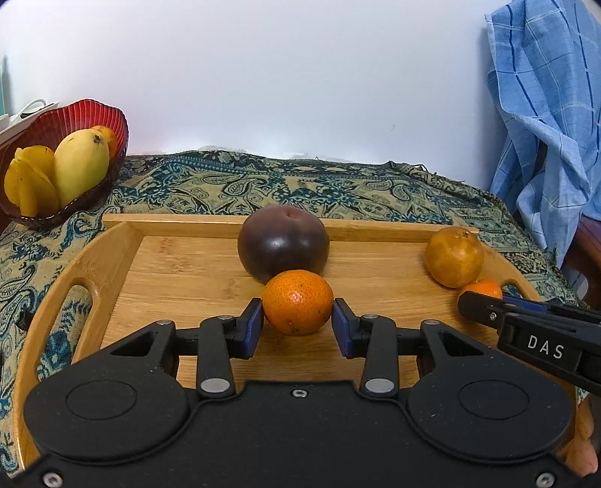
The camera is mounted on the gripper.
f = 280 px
Question: Is the wooden tray at column 177, row 278 farther from the camera than the small orange mandarin? Answer farther if so, closer if not.
Answer: Farther

Question: From the camera's point of view, does the small orange mandarin need to move closer or farther to get to the brownish-yellow orange at column 453, row 257?
Answer: Farther

Question: Which way along the image's horizontal axis does the wooden tray at column 177, row 278 need to go to meet the small orange mandarin? Reply with left or right.
Answer: Right

